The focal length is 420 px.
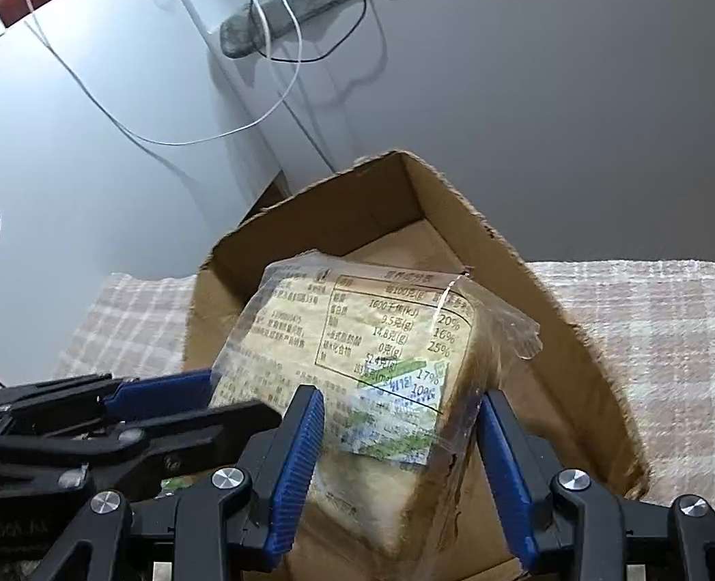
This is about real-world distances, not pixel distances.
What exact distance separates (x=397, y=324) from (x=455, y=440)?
3.6 centimetres

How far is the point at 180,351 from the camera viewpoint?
338 mm

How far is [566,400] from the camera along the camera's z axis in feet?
0.542

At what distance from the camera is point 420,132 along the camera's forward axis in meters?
0.636

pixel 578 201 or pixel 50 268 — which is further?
pixel 578 201

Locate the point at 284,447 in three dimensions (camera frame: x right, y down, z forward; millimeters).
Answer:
(-17, 35, 89)

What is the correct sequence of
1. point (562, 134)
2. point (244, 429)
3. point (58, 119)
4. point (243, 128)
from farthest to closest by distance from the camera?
point (243, 128), point (562, 134), point (58, 119), point (244, 429)

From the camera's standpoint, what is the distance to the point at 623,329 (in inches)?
7.51

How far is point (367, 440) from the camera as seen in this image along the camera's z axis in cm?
10.8

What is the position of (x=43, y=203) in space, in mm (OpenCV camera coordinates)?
(-417, -112, 432)

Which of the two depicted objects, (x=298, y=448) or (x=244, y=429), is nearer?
(x=298, y=448)

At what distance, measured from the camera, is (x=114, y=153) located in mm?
517

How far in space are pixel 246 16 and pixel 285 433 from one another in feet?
2.262

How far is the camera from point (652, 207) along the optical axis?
0.540m

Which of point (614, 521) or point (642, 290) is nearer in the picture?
point (614, 521)

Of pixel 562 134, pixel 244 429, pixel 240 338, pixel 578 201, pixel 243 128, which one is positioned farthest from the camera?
pixel 243 128

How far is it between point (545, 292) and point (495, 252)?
0.046 meters

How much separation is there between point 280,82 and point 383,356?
674mm

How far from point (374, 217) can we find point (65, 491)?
273 mm

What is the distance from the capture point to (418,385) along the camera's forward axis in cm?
10.5

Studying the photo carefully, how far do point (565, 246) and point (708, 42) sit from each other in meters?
0.442

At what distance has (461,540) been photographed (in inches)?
6.11

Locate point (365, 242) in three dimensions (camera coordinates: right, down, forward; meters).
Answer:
(0.006, -0.036, 0.320)
